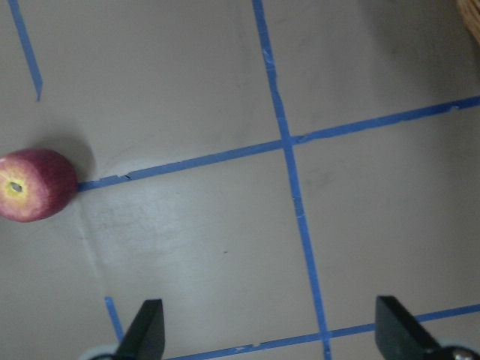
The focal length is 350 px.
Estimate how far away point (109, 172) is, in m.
0.38
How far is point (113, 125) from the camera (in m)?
0.37
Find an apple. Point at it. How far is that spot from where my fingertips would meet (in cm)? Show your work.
Where the fingertips would meet: pixel (267, 306), depth ≈ 16.0 cm
Apple: pixel (39, 181), depth ≈ 32.8 cm
Forward = object depth - fingertip depth = 32.8 - 16.0 = 16.8 cm
Right of the fingertips ≈ -20.3 cm
Down from the fingertips ≈ -5.7 cm
Straight-line distance = √(forward² + right² + down²) = √(16.8² + (-20.3)² + (-5.7)²) = 27.0 cm
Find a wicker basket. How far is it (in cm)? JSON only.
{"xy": [466, 10], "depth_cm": 28.3}
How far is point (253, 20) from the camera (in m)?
0.34
